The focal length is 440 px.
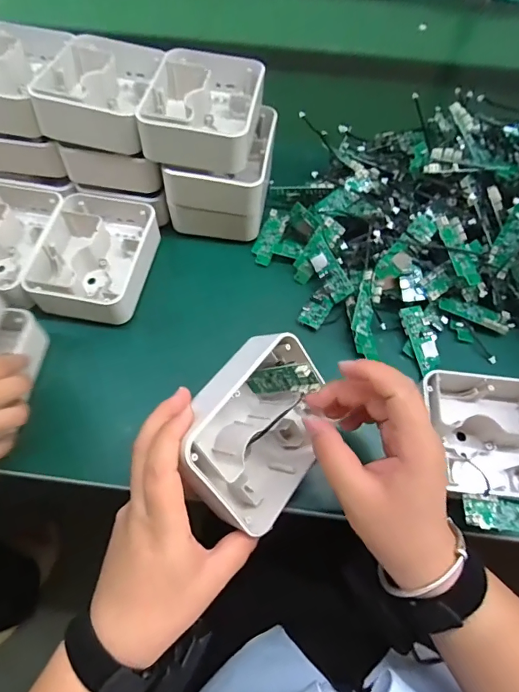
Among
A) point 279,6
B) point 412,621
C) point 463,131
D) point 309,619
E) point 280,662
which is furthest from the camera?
point 279,6

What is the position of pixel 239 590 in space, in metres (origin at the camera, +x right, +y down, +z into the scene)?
(-0.022, 0.278, 0.498)

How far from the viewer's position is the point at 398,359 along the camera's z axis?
1.387 feet

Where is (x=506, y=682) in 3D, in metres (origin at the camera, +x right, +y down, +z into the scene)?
(0.154, 0.209, 0.273)

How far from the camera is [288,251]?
466mm

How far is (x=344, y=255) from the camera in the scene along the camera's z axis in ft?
1.455

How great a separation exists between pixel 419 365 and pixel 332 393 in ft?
0.500

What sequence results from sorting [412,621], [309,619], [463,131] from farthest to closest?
[309,619]
[463,131]
[412,621]

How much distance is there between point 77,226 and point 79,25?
25.64 inches

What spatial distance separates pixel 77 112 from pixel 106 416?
11.08 inches

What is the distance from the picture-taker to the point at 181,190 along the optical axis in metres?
0.427

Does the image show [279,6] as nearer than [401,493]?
No

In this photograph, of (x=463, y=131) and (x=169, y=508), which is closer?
(x=169, y=508)

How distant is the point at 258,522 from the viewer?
328mm

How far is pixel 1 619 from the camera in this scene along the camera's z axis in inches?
31.98

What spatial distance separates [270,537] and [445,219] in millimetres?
395

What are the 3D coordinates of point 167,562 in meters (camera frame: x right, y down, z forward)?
(-0.057, 0.133, 0.269)

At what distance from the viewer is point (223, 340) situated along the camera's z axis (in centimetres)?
46.0

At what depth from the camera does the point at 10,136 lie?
1.429ft

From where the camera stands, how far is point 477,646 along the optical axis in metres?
0.283

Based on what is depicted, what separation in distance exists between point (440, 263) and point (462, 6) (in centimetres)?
61.3

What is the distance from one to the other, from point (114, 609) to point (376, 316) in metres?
0.323

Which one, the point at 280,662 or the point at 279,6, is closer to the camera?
the point at 280,662
